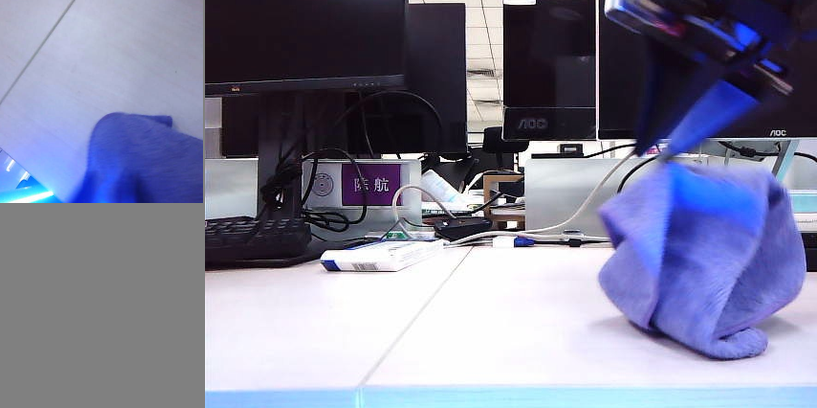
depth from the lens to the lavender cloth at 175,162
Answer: Close to 18.8 cm.
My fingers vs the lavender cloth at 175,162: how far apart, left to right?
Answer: Around 4.7 cm to the right.
